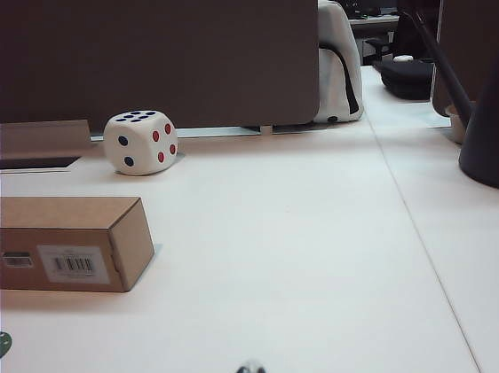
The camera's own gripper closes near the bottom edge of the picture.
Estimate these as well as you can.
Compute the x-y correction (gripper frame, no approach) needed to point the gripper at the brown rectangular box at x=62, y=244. Left 7.6 inches / down 5.0 inches
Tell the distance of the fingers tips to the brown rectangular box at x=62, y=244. Approx. 12.6 inches
